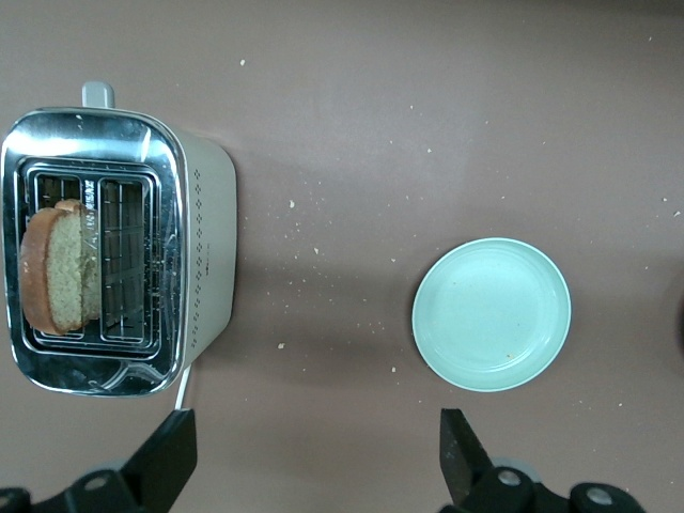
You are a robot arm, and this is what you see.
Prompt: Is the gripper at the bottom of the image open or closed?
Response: It is open.

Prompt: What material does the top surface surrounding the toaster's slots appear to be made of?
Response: It appears to be made of shiny, polished metal.

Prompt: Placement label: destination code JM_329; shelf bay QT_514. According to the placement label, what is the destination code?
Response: The destination code is JM_329.

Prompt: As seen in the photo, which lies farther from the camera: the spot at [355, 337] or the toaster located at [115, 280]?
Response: The spot at [355, 337]

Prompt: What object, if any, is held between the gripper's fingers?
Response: Nothing is held.

